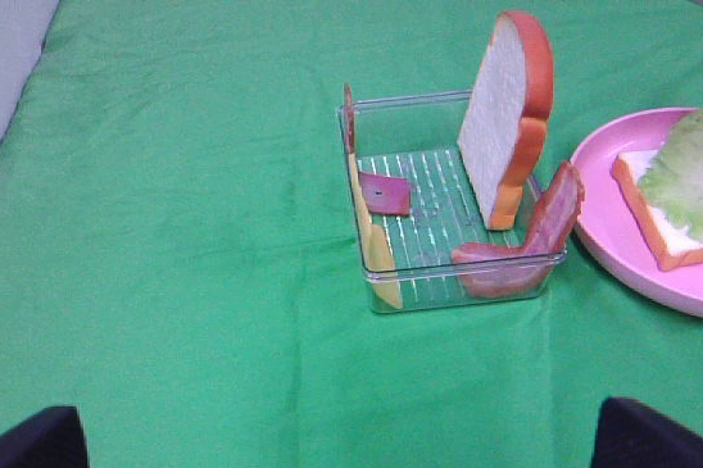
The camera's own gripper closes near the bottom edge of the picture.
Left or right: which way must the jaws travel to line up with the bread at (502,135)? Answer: right
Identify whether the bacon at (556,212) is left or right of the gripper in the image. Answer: right
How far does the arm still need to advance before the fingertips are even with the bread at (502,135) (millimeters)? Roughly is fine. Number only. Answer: 352
